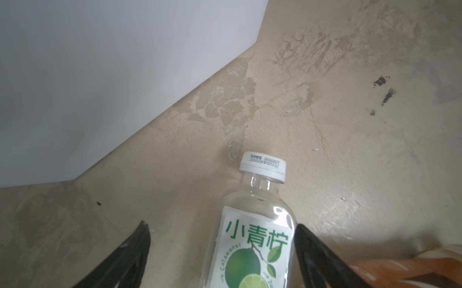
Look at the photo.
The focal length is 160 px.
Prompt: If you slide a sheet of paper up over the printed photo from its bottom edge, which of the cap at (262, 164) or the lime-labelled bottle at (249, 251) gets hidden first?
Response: the lime-labelled bottle

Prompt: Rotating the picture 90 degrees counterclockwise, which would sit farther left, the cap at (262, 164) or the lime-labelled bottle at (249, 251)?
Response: the cap

